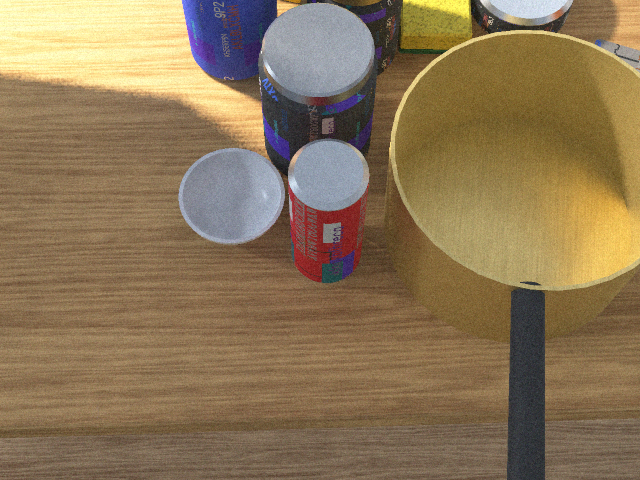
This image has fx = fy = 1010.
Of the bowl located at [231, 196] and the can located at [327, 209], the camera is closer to the can.
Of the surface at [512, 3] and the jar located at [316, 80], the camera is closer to the jar located at [316, 80].
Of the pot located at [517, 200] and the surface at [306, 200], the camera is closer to the surface at [306, 200].
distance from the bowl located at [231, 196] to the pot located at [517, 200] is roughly 224 mm
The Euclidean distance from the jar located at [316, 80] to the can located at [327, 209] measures 97 mm.
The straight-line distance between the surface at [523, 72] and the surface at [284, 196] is 204 mm.
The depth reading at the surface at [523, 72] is 761 mm.
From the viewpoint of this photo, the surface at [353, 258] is 737 mm away.
